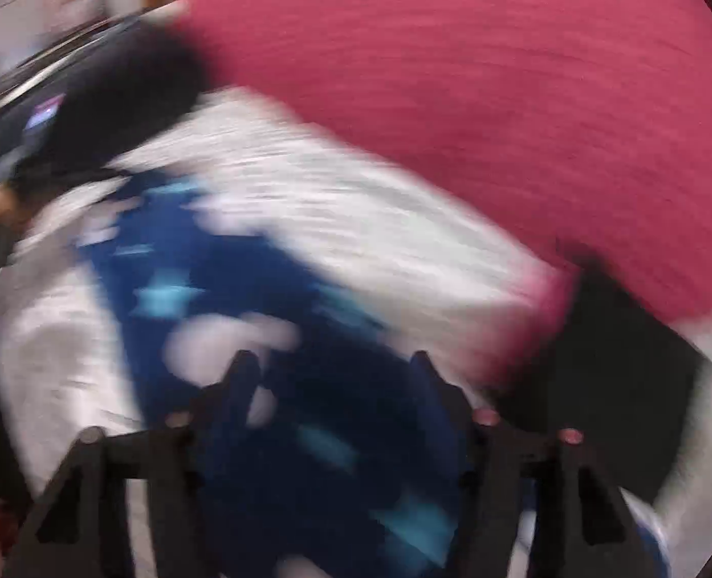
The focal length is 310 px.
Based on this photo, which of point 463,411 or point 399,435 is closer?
point 463,411

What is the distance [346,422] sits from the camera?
0.207 meters

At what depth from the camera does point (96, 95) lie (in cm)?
33.4

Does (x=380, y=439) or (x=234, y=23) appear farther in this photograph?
(x=234, y=23)

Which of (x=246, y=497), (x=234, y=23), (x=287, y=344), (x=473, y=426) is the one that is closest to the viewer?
(x=473, y=426)

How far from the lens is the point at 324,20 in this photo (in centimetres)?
28.5

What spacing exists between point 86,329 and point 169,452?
0.958ft

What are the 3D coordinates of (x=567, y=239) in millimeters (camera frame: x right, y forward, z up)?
(245, 297, 55)

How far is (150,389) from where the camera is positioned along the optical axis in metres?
0.207

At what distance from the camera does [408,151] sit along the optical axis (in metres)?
0.354

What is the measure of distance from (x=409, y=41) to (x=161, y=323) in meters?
0.388

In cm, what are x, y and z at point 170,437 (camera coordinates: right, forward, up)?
(-4.9, 6.6, -4.1)

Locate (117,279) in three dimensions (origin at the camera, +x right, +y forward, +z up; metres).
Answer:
(-0.262, 0.272, 0.010)

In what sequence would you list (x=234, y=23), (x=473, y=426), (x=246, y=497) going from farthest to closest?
(x=234, y=23), (x=246, y=497), (x=473, y=426)

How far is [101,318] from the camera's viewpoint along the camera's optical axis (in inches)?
9.63

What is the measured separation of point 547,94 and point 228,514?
0.444m

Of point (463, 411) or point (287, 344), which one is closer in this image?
point (463, 411)

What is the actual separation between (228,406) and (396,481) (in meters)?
0.150

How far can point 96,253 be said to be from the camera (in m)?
0.291

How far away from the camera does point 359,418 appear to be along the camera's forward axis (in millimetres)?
210

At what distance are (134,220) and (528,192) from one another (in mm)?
478

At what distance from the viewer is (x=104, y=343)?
22.9 cm

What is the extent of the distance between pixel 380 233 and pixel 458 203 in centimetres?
10.5
